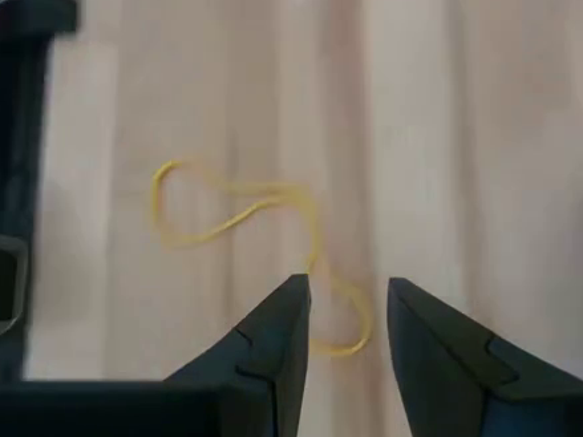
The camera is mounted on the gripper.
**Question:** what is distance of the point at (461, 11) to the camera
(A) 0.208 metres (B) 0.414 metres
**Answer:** (A)

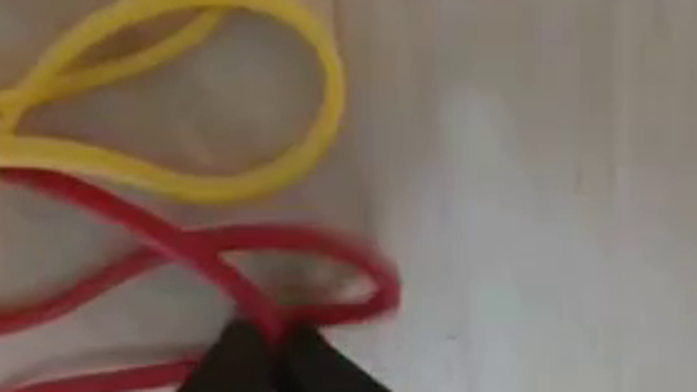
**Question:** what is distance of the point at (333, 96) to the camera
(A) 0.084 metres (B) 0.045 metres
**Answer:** (A)

